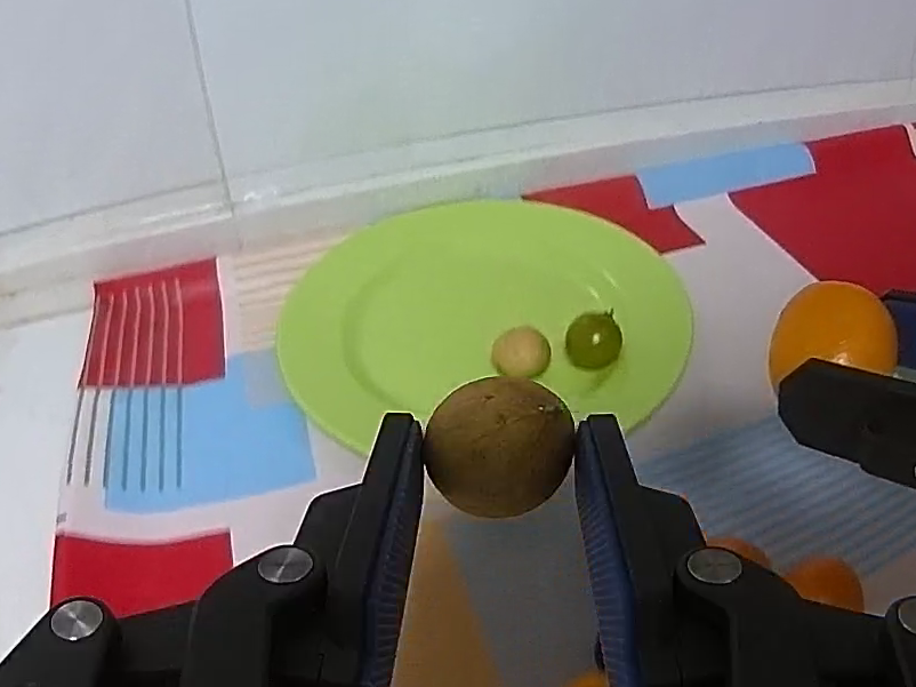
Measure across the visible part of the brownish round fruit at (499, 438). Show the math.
Real size ≈ 2.4 cm
Edges: (499, 377), (499, 517)
Size in pixels = 517 - 377 = 140 px
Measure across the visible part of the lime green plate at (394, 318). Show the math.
Real size ≈ 21.9 cm
Edges: (276, 338), (689, 303)
Size in pixels = √((689 - 276)² + (338 - 303)²) = 414 px
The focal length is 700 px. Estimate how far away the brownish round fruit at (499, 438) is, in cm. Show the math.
Depth = focal length × real size / size in pixels = 700 × 2.4 / 140 = 12.0 cm
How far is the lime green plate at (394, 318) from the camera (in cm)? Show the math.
Depth = focal length × real size / size in pixels = 700 × 21.9 / 414 = 37.0 cm
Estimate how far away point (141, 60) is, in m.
0.360
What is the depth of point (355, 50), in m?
0.402
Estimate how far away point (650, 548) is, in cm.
8.4
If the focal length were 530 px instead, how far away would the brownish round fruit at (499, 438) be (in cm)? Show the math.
Depth = focal length × real size / size in pixels = 530 × 2.4 / 140 = 9.1 cm
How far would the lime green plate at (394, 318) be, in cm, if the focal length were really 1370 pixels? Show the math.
Depth = focal length × real size / size in pixels = 1370 × 21.9 / 414 = 72.5 cm
